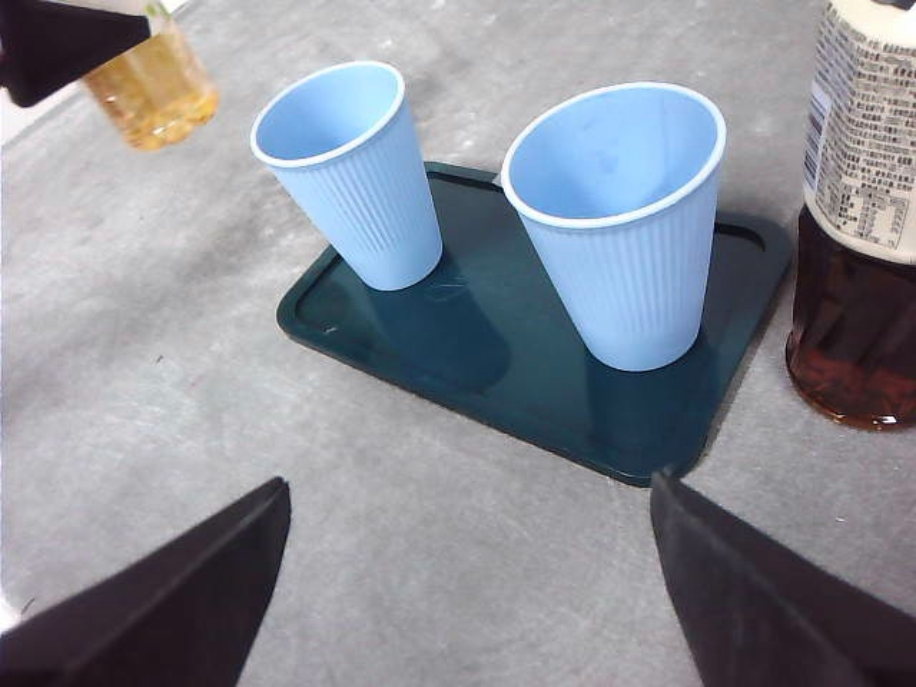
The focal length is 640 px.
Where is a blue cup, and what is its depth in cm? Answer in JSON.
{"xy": [382, 232], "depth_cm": 34.8}
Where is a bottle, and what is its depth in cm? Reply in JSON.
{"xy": [850, 349], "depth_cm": 23.5}
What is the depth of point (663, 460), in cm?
27.5
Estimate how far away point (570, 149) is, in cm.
27.7
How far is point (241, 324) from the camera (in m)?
0.419
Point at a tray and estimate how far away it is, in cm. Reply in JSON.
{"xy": [481, 339], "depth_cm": 34.6}
